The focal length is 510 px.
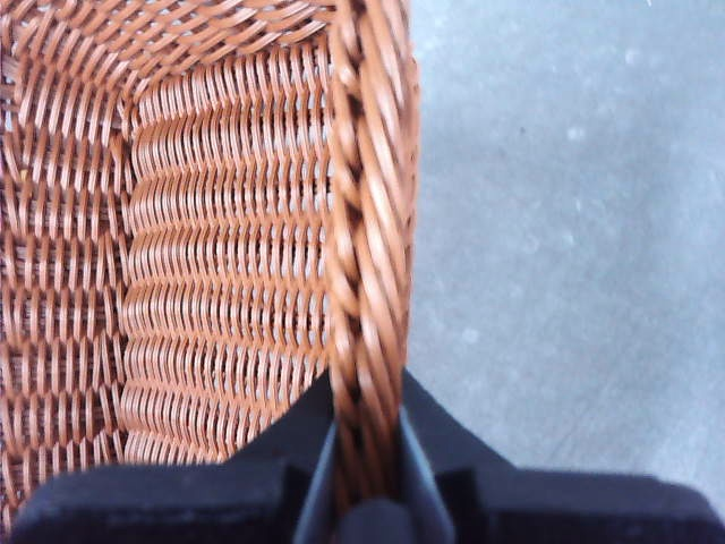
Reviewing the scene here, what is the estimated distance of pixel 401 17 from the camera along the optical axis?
8.9 cm

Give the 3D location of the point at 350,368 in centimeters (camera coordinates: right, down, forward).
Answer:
(-0.4, 1.8, 9.4)

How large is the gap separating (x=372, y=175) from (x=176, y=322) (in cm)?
15.4

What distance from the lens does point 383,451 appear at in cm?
9.0

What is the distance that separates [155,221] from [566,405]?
280 mm

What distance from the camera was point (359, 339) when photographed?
0.089 meters

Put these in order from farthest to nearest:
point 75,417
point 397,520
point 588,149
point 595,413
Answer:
1. point 588,149
2. point 595,413
3. point 75,417
4. point 397,520

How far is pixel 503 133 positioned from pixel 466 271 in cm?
12.2

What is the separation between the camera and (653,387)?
13.35 inches

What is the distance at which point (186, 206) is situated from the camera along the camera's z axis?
0.691 feet

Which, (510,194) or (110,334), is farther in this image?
(510,194)

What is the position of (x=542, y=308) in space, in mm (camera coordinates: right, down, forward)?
(123, 28, 368)

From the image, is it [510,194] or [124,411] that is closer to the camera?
[124,411]

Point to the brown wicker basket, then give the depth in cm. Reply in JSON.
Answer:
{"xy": [369, 227], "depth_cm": 8.8}

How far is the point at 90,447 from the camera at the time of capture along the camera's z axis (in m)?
0.223

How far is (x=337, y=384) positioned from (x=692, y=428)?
1.065 feet

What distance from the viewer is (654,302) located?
35.5 cm

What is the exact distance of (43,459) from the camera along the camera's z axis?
0.689ft
